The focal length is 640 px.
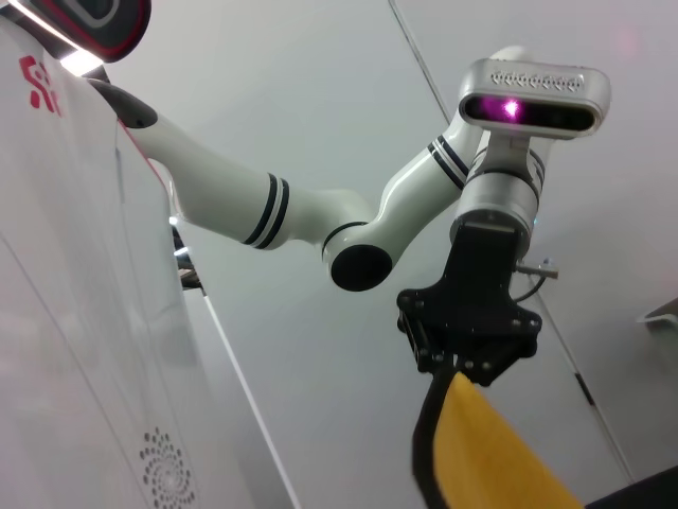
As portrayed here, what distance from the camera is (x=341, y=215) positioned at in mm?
634

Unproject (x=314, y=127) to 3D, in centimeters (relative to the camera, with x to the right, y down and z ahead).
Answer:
(-4.3, -17.3, 86.1)

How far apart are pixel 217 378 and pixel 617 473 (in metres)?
0.55

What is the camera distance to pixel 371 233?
612 mm

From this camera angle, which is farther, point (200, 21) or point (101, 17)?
point (200, 21)

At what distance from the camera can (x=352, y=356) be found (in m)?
0.85

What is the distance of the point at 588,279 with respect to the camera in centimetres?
80.0

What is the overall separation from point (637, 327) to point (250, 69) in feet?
1.97

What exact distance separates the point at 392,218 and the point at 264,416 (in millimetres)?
402

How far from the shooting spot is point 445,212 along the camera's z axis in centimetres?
82.9

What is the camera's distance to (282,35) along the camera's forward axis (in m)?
0.87

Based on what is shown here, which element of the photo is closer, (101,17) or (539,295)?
(101,17)

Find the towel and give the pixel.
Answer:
[498, 456]

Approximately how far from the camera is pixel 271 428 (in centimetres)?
87.7

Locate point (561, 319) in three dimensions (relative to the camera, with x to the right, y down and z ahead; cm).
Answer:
(26.8, 7.9, 80.0)

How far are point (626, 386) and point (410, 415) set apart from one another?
268mm

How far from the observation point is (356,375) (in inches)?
33.44
